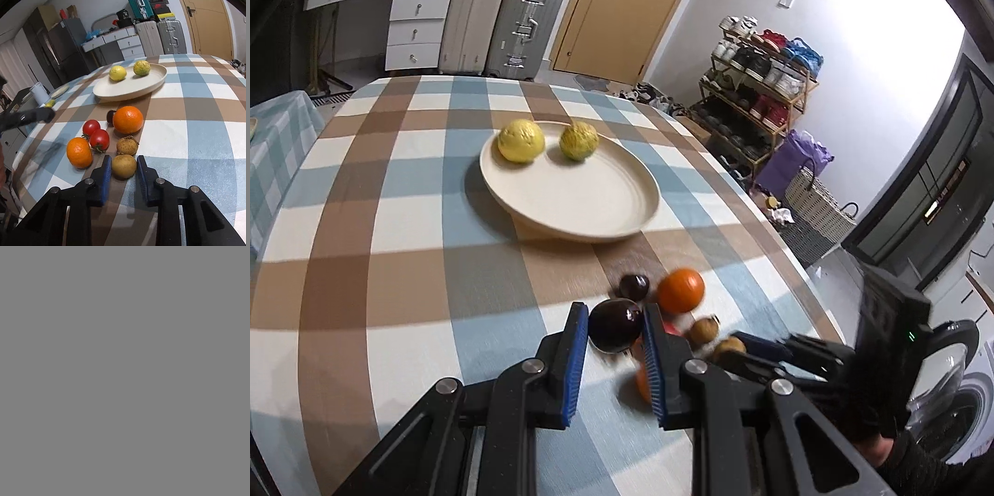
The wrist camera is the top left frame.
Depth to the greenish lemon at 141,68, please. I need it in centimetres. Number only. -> 28.8
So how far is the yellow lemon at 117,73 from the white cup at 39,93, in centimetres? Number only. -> 103.4
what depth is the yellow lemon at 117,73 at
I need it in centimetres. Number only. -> 31.7
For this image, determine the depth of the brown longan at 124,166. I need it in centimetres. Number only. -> 11.3
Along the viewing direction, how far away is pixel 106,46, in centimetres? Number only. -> 198.2
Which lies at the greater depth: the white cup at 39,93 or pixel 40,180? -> white cup at 39,93
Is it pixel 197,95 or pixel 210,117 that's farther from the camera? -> pixel 197,95
